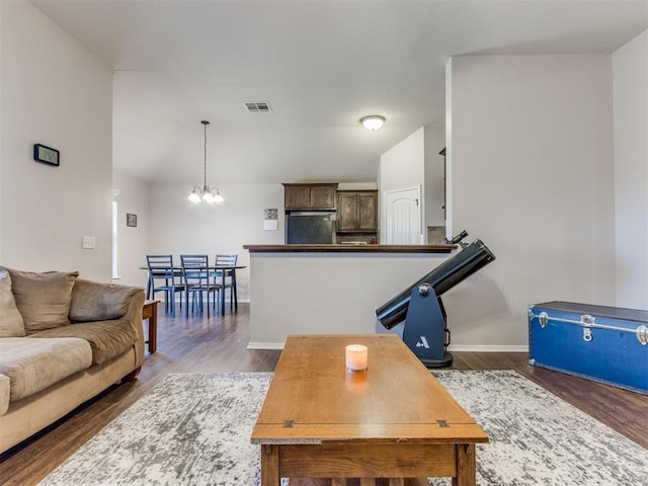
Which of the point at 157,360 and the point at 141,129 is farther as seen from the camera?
the point at 141,129

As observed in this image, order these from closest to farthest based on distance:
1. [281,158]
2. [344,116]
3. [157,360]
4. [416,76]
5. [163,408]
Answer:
[163,408] → [157,360] → [416,76] → [344,116] → [281,158]

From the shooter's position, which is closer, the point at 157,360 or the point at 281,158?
the point at 157,360

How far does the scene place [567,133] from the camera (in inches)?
125

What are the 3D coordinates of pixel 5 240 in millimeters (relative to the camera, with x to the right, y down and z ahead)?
(-2252, -18, 2266)

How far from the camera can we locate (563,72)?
3.19 m

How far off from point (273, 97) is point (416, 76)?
1723mm

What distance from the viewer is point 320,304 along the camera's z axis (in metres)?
3.28

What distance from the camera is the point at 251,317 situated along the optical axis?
3.28m

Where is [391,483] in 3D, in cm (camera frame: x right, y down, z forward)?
(24, 85, 113)

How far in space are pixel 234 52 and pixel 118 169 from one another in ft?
12.2

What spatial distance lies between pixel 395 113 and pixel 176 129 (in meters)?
3.33

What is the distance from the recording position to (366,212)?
626cm

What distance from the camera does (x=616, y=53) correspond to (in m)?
3.11

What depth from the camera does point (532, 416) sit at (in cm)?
187

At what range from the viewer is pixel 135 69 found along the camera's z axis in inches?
131

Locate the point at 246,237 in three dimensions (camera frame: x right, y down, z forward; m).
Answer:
(-1.59, -0.11, 6.56)

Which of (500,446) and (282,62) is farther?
(282,62)

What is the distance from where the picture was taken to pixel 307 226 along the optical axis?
20.4ft

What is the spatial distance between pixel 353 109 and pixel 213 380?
145 inches

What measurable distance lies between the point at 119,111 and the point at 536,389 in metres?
5.33

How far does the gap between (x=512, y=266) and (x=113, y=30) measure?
4236 millimetres

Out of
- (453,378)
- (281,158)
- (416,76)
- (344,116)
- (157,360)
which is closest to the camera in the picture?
(453,378)
